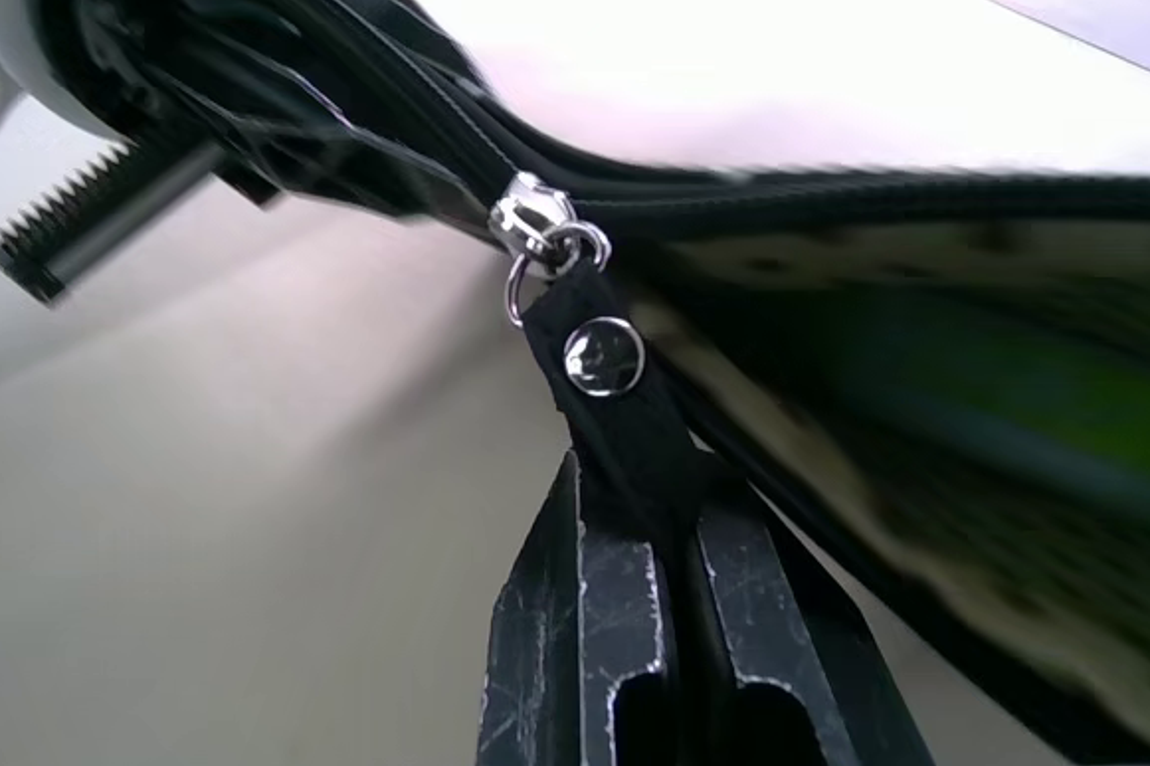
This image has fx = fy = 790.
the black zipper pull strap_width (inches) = 0.4
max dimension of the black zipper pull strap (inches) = 1.2
